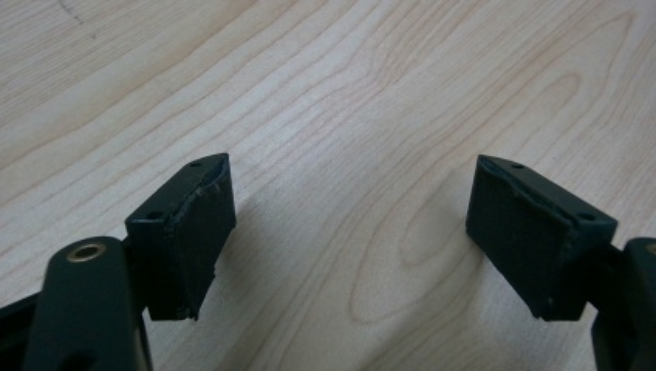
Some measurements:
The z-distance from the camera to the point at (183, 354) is 0.107 meters.
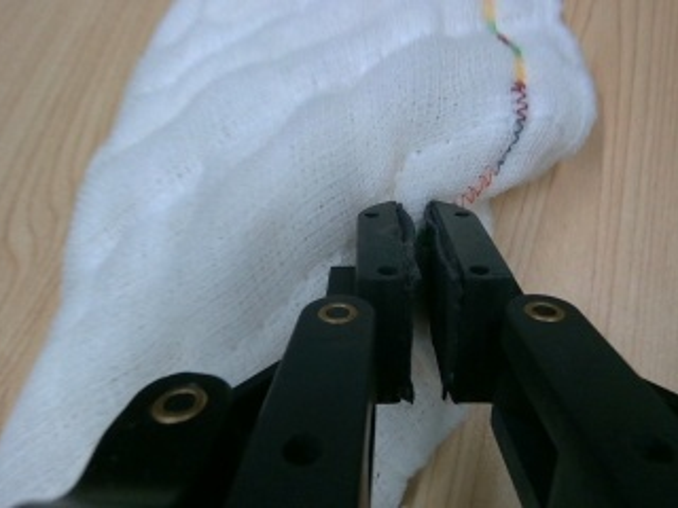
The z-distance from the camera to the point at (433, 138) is 0.108 meters.
